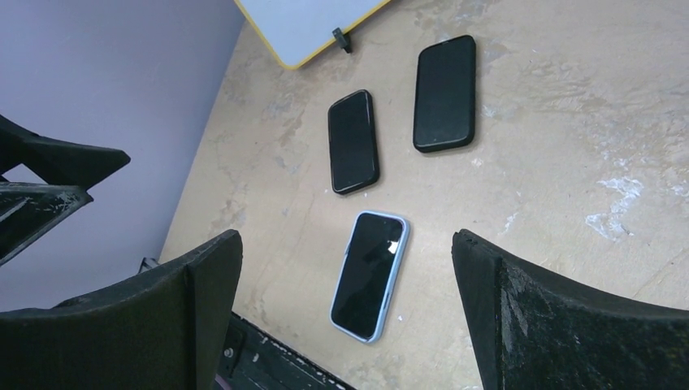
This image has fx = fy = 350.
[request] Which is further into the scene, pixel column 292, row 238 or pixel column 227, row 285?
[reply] pixel column 292, row 238
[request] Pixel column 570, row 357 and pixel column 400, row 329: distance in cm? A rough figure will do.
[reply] About 35 centimeters, straight-line.
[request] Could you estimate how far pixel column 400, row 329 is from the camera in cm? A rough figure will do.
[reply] Maybe 40 centimeters.
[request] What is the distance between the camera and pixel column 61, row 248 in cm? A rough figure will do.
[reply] Approximately 66 centimeters.
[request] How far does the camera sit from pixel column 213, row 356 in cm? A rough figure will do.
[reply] About 12 centimeters.
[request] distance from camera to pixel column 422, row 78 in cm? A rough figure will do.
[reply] It's roughly 46 centimeters from the lens.
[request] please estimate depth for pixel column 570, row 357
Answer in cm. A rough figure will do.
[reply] I'd estimate 7 centimeters.
